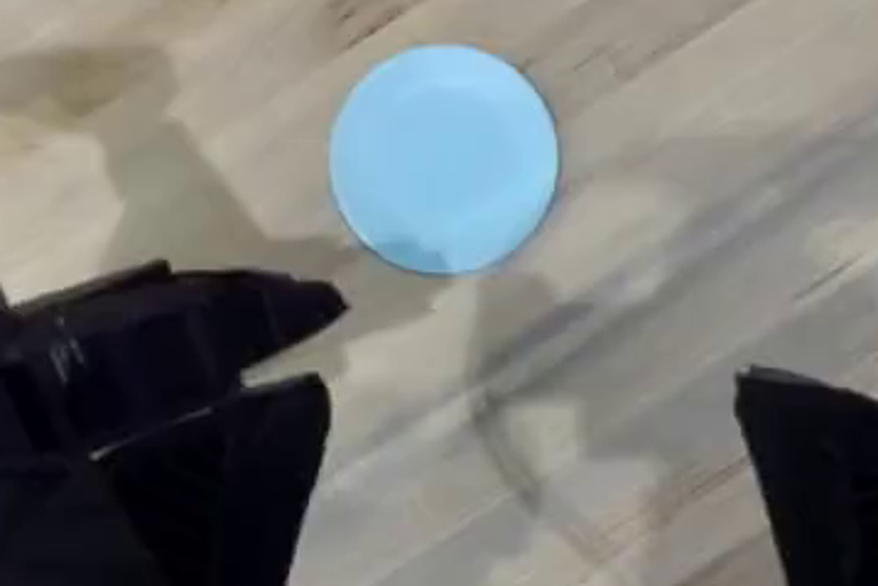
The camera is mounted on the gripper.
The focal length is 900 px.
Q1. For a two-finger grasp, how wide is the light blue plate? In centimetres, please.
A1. 11.5 centimetres

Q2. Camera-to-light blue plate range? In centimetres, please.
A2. 45.2 centimetres

